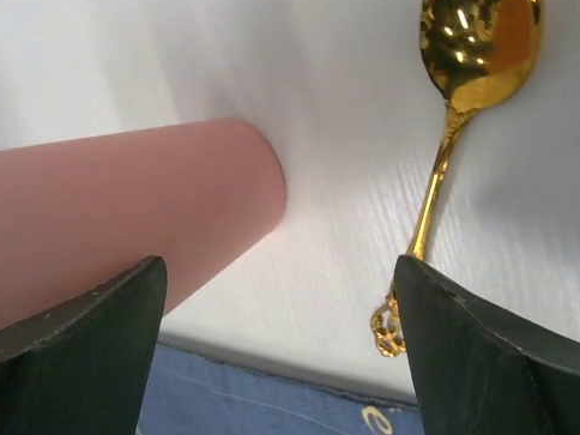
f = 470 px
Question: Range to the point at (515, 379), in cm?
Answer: About 7.3 cm.

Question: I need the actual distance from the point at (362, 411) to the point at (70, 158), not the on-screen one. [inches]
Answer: About 6.5 in.

